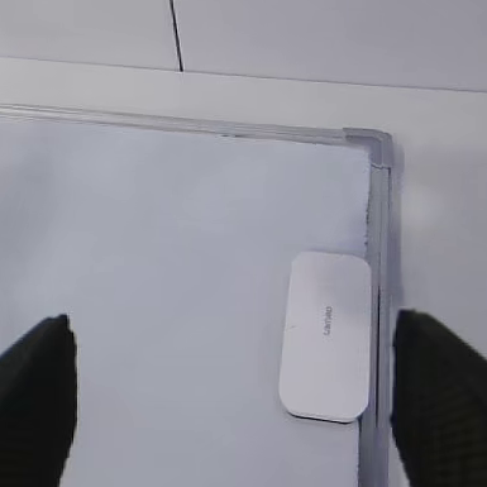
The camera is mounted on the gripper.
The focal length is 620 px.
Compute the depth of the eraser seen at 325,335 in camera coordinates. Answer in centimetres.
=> About 45.8 cm.
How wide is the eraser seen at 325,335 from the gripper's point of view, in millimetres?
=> About 63 mm.
